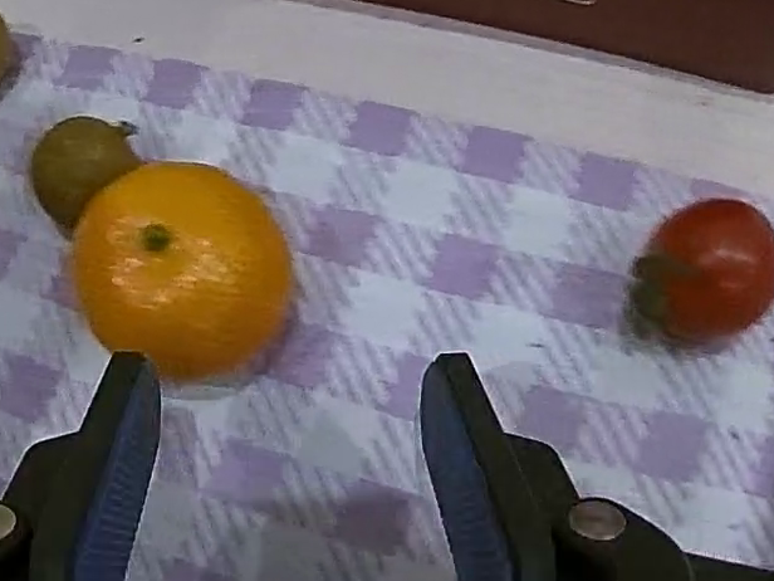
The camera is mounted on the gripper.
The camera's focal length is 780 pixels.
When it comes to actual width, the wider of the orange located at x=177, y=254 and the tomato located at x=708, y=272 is the orange.
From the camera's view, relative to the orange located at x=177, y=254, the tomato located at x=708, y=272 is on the right.
